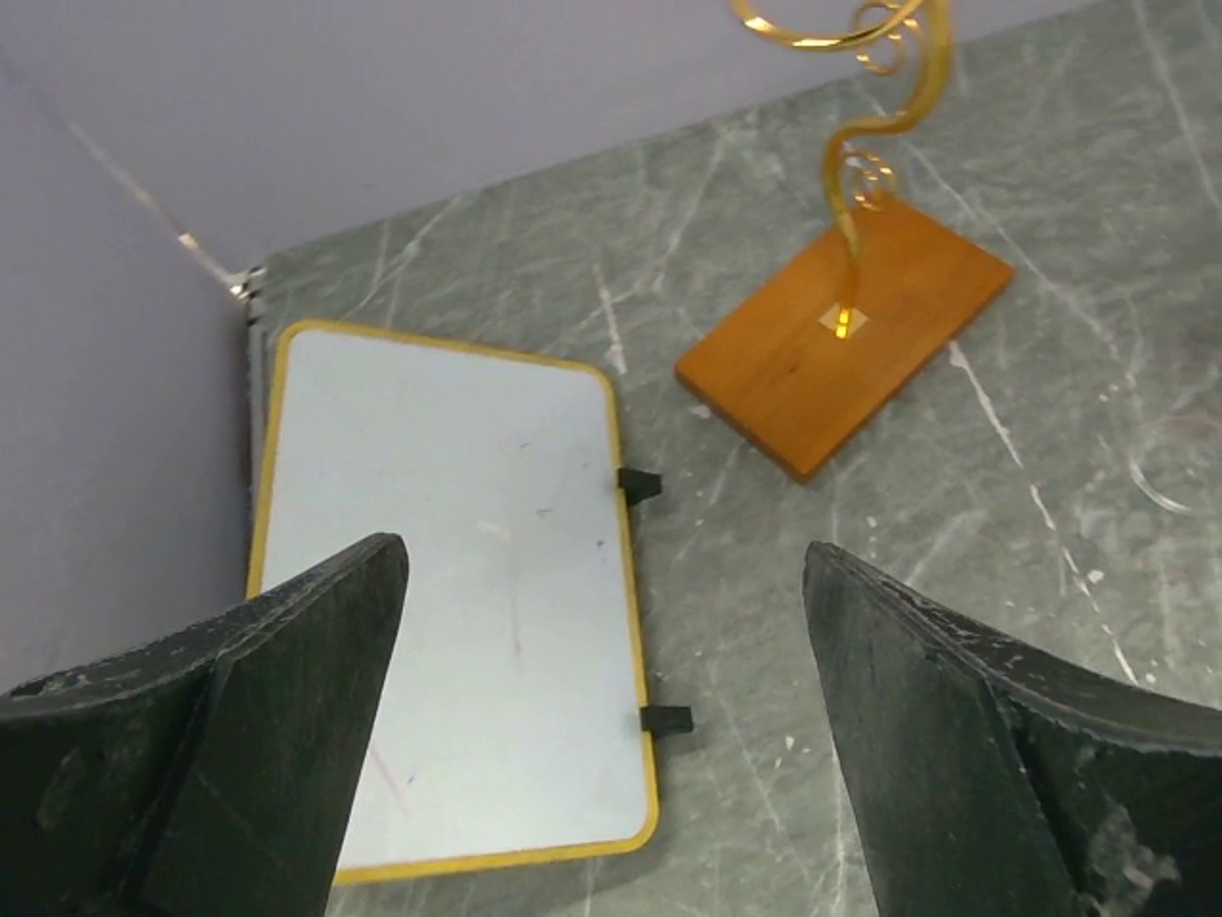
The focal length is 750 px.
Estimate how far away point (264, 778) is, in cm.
9.6
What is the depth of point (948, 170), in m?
0.573
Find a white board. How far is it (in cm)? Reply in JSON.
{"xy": [510, 753], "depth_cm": 37.9}
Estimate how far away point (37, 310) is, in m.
0.430
